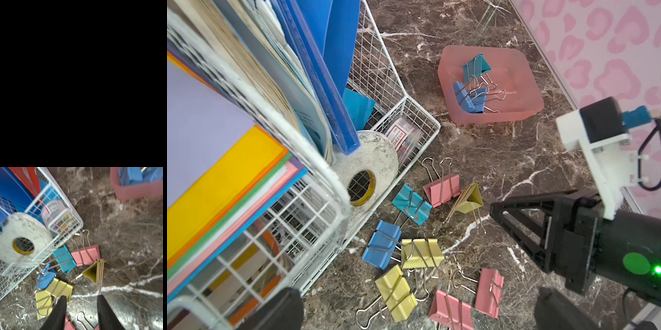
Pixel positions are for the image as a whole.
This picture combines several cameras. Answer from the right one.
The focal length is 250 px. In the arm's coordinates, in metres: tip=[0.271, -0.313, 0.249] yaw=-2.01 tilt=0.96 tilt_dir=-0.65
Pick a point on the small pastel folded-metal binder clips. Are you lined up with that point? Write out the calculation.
Small pastel folded-metal binder clips: pixel (422, 254)
Where the gripper would land, going straight down: (360, 294)
Gap right in the image ≈ 0.072 m
Gap up in the image ≈ 0.044 m
Image right, in the arm's axes = (cos(yaw), sin(yaw)) = (cos(-2.01), sin(-2.01)) = (-0.425, -0.905)
Image up, in the arm's axes = (-sin(yaw), cos(yaw)) = (0.905, -0.425)
Move = gap right * image right + gap up * image up = 0.072 * (-0.425, -0.905) + 0.044 * (0.905, -0.425) = (0.009, -0.084) m
Target = tip + move = (0.271, -0.313) + (0.009, -0.084) = (0.280, -0.397) m
Length of the move = sqrt(0.009^2 + (-0.084)^2) = 0.084 m
Lined up (within 0.02 m)? 0.084 >= 0.02, so no
